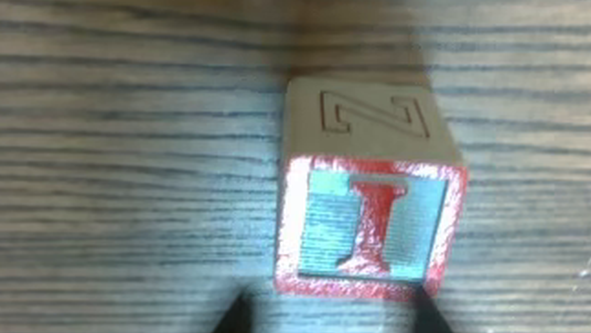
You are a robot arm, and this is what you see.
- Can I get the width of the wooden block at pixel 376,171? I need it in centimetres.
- Somewhere near 2.8 cm.
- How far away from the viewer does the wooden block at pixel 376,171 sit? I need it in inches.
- The depth is 3.6 in.
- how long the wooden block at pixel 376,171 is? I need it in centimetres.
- close to 4.0 cm
